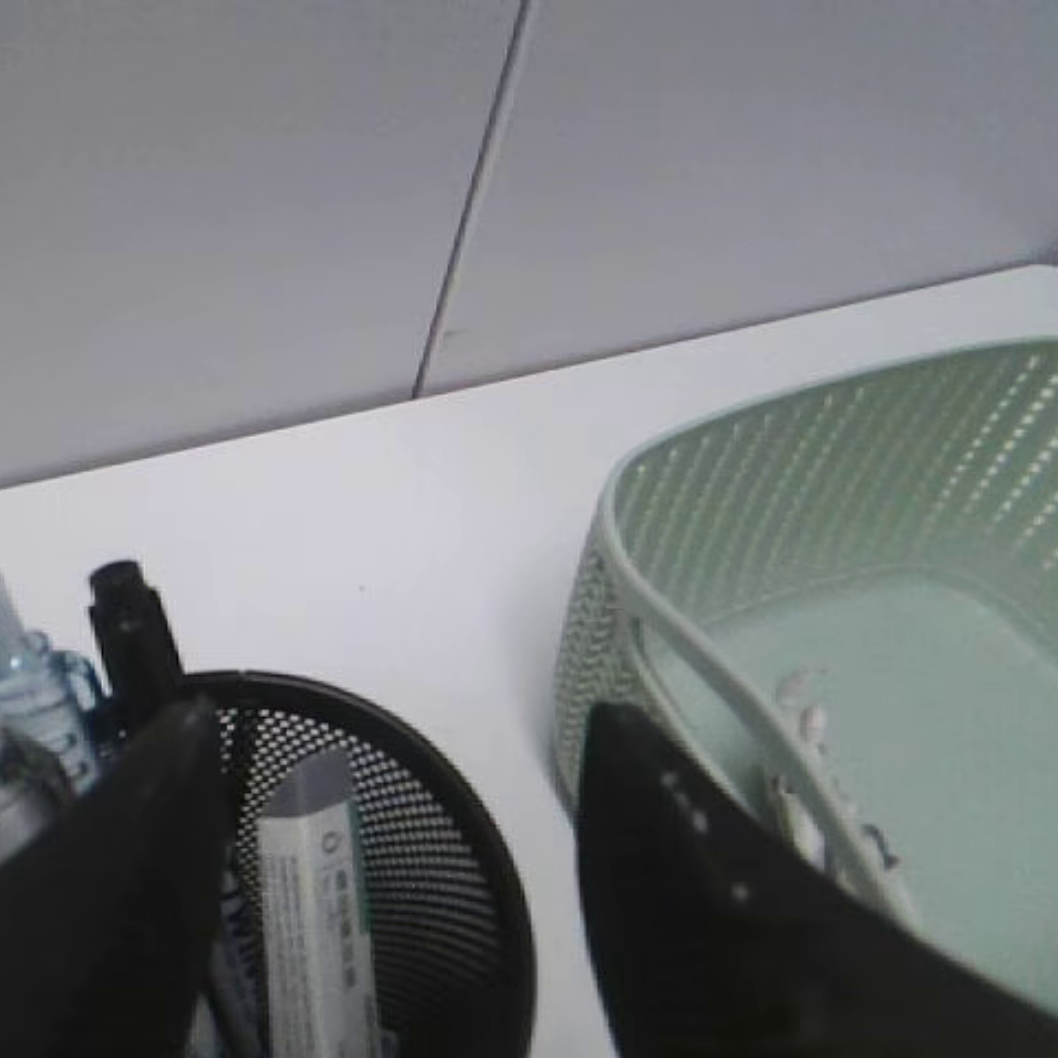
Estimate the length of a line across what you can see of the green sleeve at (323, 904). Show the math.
Actual size ≈ 1.6 cm
Opposite edges: (264, 910), (365, 900)
Apparent size = √((365 − 264)² + (910 − 900)²) = 101 px
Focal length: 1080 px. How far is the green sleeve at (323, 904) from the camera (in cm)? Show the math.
Depth = focal length × actual size ÷ apparent size = 1080 × 1.6 ÷ 101 = 17.1 cm
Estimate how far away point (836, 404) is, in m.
0.29
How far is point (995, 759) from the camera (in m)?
0.32
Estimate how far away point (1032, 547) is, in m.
0.34
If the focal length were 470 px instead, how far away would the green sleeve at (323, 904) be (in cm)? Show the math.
Depth = focal length × actual size ÷ apparent size = 470 × 1.6 ÷ 101 = 7.4 cm
